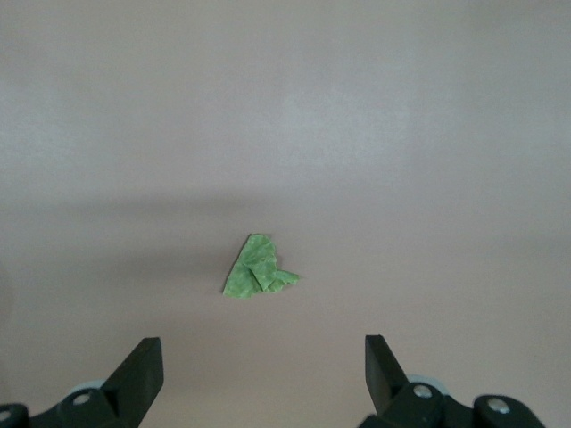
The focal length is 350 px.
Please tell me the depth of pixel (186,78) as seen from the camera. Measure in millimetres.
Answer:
511mm
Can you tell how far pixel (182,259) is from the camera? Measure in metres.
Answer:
0.560m
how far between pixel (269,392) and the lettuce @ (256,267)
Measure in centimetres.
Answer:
23.5cm
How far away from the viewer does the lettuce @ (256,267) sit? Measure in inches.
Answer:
22.1in
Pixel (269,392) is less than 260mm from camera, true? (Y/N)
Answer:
N
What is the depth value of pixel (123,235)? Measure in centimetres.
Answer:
54.9cm
